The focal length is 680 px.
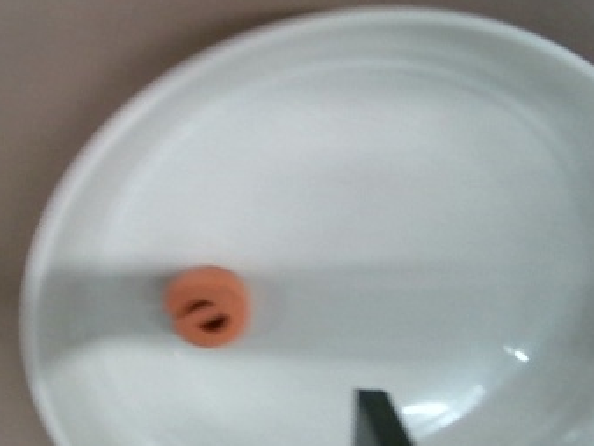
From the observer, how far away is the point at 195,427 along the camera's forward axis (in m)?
0.236

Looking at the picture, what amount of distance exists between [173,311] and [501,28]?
0.407 feet

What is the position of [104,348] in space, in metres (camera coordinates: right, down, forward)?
(-0.061, 0.040, 0.214)

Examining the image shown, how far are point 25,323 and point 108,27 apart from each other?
0.087m

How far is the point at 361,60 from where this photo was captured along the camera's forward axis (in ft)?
0.596

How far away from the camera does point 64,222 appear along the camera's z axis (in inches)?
7.11

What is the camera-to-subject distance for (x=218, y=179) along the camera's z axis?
19.8 centimetres

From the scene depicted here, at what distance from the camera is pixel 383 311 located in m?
0.226

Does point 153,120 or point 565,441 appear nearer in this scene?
point 153,120

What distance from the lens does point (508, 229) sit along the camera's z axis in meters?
0.216

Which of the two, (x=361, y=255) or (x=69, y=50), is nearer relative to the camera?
(x=69, y=50)

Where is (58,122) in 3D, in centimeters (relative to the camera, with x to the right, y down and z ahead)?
(-6.9, -2.9, 19.1)

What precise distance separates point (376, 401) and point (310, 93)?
0.275 ft

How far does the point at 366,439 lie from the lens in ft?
0.462

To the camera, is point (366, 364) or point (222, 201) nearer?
point (222, 201)

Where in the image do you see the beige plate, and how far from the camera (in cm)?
[533,178], 20.8 cm

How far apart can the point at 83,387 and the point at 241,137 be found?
9.4cm

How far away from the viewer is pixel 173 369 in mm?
225
